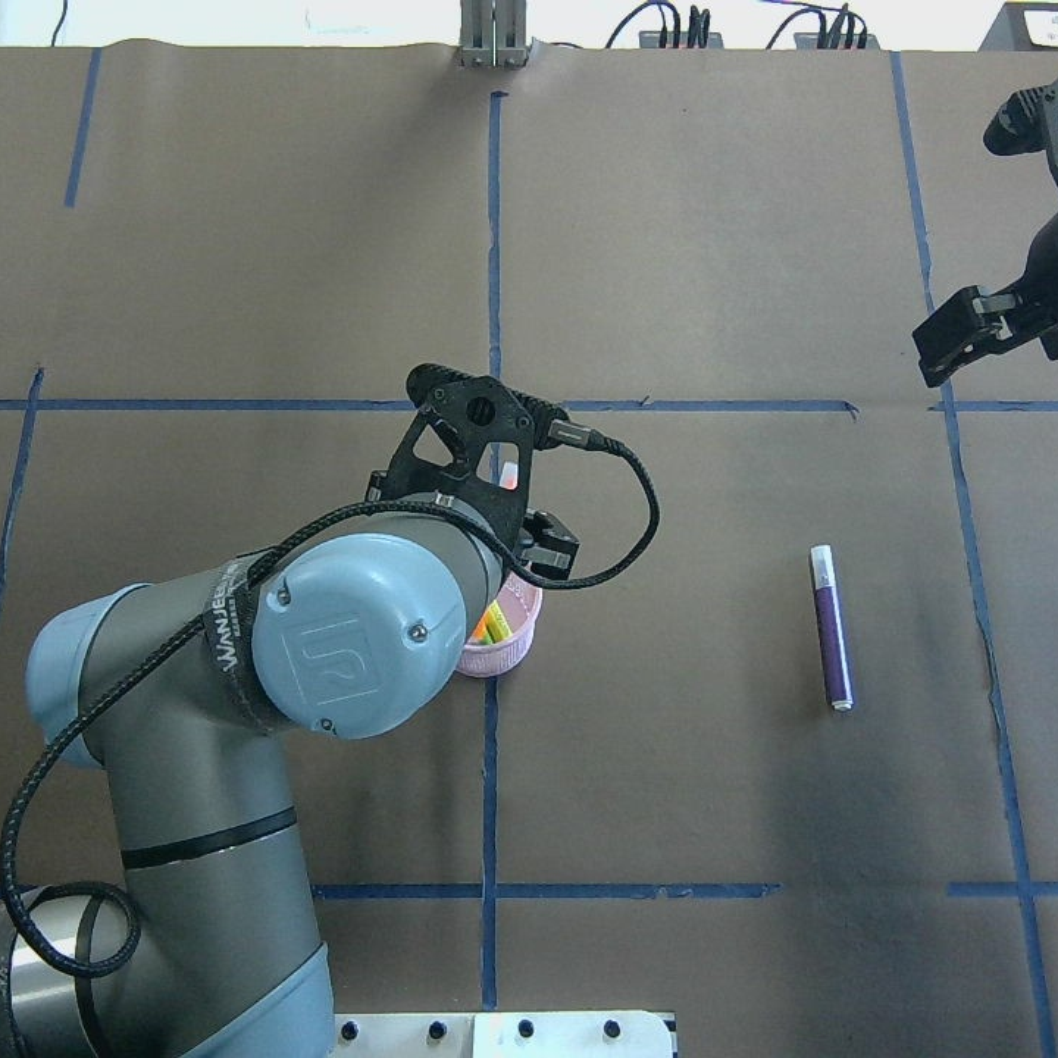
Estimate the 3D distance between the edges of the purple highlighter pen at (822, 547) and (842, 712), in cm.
13.5
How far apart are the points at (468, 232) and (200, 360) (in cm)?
27.2
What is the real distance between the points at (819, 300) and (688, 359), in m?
0.137
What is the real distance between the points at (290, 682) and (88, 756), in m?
0.121
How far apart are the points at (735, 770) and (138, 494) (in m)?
0.536
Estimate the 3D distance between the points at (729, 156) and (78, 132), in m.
0.629
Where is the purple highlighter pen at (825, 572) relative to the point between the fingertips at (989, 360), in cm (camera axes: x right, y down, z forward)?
-7.4, 15.1, 13.1
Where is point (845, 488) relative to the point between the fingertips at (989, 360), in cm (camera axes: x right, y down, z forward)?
-4.5, 8.1, 16.9
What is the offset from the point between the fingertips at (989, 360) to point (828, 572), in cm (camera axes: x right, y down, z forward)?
-7.2, 15.1, 13.1
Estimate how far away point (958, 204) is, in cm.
97.8
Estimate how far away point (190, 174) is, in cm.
98.0
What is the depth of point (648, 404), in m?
0.898
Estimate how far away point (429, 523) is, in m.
0.465
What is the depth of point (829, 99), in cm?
102.3
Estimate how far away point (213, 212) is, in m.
0.968
